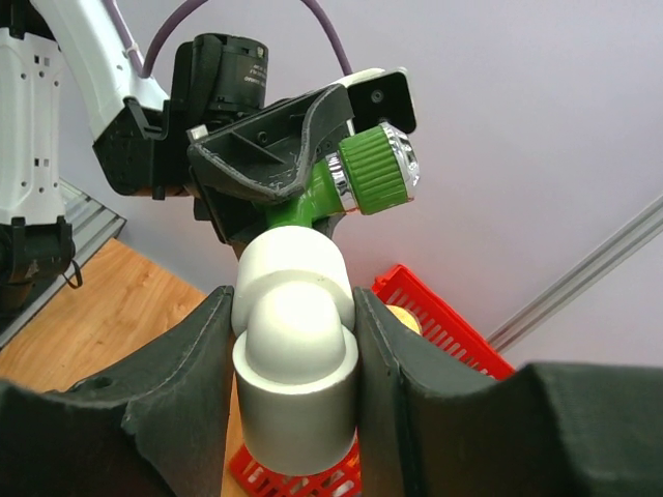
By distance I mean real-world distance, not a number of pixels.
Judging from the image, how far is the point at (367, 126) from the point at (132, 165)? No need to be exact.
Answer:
18 cm.
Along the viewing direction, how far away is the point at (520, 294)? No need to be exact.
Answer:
87 cm.
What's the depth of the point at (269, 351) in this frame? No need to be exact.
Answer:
11 cm.
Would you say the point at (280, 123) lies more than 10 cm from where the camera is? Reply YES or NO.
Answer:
YES.
